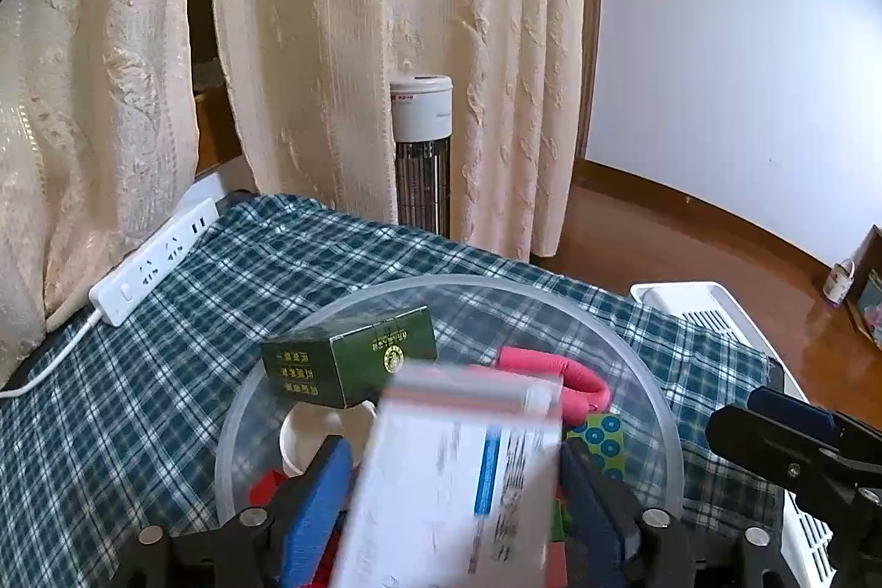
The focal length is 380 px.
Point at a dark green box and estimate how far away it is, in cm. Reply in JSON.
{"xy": [352, 358], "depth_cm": 15.1}
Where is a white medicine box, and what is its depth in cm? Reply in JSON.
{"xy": [451, 508], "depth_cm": 9.6}
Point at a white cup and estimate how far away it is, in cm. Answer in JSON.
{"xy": [304, 441], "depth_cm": 17.1}
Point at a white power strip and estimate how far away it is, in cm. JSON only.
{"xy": [156, 257], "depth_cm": 30.0}
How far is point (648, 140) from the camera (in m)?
1.894
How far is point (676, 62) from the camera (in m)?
1.449
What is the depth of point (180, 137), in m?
0.264
